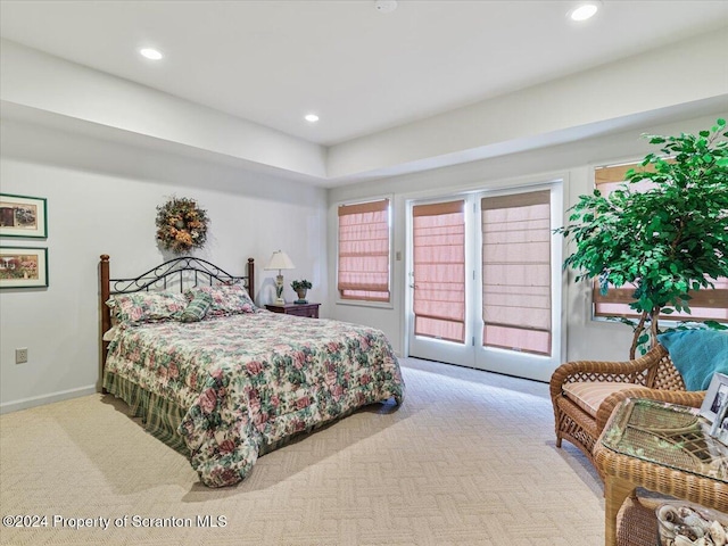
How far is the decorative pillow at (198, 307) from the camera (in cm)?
367.4
